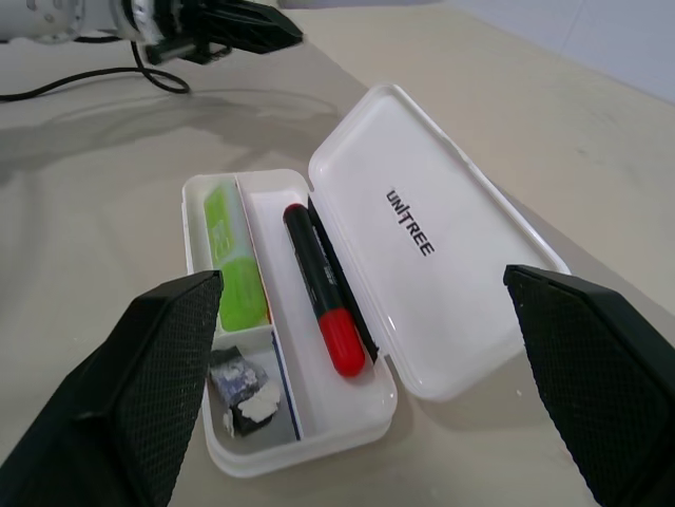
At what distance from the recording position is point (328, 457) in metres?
0.188

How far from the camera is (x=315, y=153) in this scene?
313 millimetres

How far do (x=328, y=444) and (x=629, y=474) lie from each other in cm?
14.7

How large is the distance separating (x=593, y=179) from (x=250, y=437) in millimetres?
382

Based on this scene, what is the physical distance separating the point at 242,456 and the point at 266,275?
0.113 m

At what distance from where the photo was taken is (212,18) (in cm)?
29.4

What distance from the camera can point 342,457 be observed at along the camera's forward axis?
0.618 feet

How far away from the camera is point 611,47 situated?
59.3cm

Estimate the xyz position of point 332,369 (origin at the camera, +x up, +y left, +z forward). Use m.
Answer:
(-0.062, 0.000, 0.222)

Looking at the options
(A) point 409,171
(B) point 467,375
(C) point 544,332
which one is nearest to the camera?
(C) point 544,332

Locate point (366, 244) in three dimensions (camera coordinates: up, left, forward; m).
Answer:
(0.005, -0.021, 0.260)

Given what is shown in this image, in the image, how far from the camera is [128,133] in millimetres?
365

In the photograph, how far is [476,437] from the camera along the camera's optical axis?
0.200 m

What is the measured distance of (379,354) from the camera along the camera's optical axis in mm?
225

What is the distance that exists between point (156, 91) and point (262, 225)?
232 millimetres

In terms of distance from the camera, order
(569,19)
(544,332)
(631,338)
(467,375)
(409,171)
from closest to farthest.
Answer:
(631,338) → (544,332) → (467,375) → (409,171) → (569,19)

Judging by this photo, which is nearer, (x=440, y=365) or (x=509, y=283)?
(x=509, y=283)

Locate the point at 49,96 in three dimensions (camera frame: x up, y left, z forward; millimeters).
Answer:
(148, 270, 392)

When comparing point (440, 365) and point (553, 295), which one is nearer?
point (553, 295)

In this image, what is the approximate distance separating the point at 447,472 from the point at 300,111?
0.352 metres

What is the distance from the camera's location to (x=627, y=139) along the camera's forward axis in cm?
46.2

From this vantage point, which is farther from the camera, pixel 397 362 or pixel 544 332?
pixel 397 362

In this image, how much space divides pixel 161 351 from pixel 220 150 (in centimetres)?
32.0
